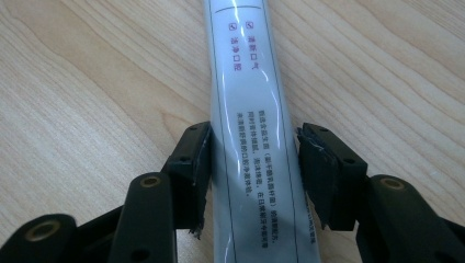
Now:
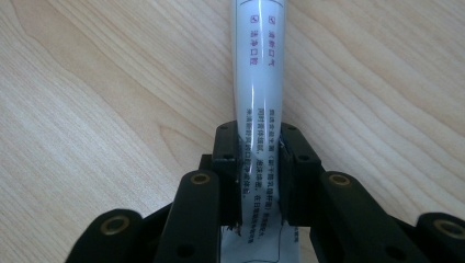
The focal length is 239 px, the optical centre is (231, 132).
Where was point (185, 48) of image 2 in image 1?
[190, 25]
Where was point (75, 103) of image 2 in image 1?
[64, 90]
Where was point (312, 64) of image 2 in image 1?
[337, 38]
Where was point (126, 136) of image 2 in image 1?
[123, 126]
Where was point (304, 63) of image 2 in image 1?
[328, 37]
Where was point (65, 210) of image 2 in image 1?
hidden
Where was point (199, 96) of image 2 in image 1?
[207, 79]
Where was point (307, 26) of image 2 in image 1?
out of view
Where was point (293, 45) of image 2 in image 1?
[314, 18]
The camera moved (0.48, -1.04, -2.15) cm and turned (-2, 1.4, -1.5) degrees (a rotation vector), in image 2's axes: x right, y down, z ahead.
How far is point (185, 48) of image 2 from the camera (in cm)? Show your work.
Match in image 1: (190, 25)
Lens distortion: small
Without the rotation = (190, 25) rotated by (2, -1.4, 1.5) degrees = (186, 13)
Shift in y = 13 - 48 = -35 px
Pixels from centre = 13 - 132 = -119 px
Depth = (focal length * move down - pixels from centre * move ahead) / shift = (239 * (-1.04) - (-119) * (-2.15)) / (-35) = (-248.56 - 255.85) / (-35) = -504.41 / (-35) = 14.4 cm
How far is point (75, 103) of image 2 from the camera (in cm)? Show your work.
Match in image 1: (64, 90)
Lens distortion: small
Without the rotation = (64, 90) rotated by (2, -1.4, 1.5) degrees = (55, 76)
Shift in y = 76 - 103 = -27 px
Pixels from centre = 76 - 132 = -56 px
Depth = (focal length * move down - pixels from centre * move ahead) / shift = (239 * (-1.04) - (-56) * (-2.15)) / (-27) = (-248.56 - 120.4) / (-27) = -368.96 / (-27) = 13.7 cm
